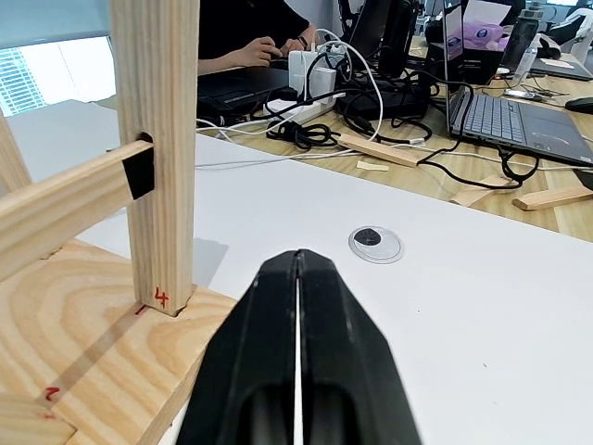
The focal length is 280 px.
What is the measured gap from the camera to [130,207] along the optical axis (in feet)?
0.563

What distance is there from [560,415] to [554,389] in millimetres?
18

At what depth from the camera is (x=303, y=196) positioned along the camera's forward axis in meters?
0.363

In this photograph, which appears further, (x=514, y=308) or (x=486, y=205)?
(x=486, y=205)

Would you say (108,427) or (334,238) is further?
(334,238)

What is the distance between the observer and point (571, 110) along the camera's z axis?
73.2cm

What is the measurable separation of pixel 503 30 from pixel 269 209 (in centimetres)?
98.8

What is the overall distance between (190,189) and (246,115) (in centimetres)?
49.1

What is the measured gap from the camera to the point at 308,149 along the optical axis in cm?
48.8

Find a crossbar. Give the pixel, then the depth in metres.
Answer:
[64,209], 0.118 metres

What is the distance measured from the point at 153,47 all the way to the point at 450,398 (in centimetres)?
26.0

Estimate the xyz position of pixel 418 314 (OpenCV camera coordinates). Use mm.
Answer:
(102, 63, 234)

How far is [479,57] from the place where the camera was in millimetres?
864

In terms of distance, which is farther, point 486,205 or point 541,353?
point 486,205

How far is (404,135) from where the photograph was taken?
55.3 centimetres

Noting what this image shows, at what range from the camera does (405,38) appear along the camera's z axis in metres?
0.881

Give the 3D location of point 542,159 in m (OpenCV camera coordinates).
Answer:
(0.428, -0.137, 0.487)

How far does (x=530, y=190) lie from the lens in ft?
1.331
